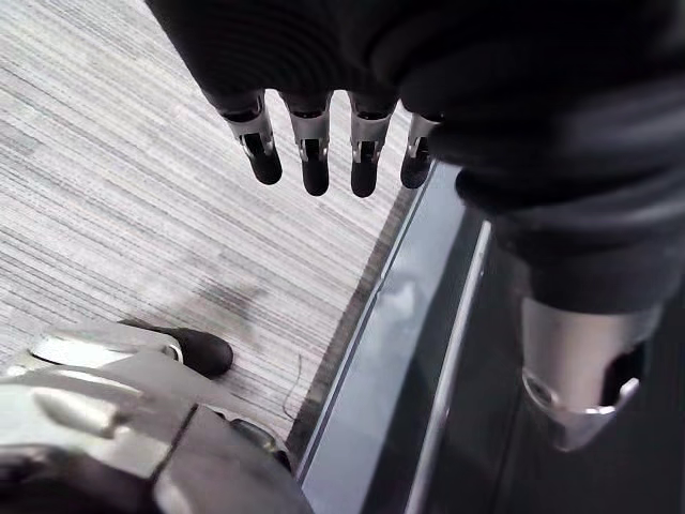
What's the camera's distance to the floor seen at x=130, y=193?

That's 55.8 centimeters.

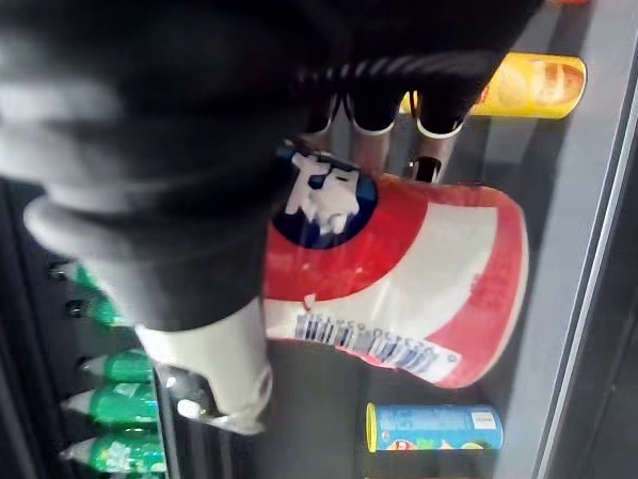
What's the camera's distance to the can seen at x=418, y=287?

That's 9.0 centimeters.

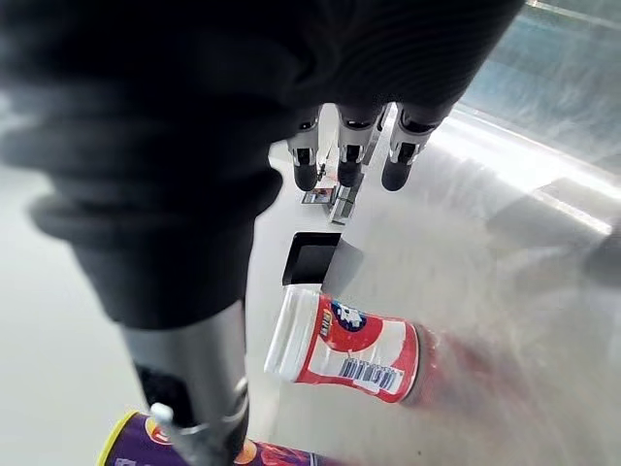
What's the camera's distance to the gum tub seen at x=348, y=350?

That's 20.6 centimeters.

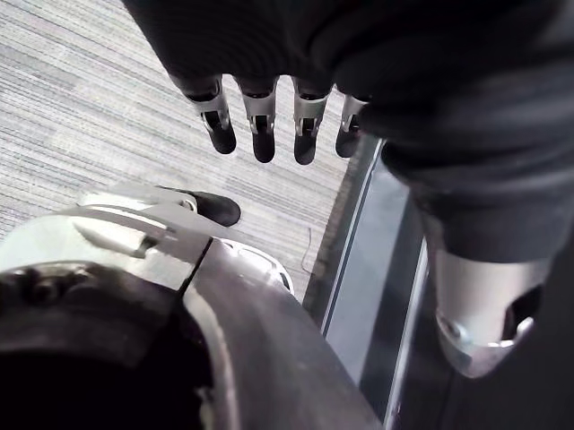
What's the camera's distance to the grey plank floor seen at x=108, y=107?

That's 53.4 centimeters.

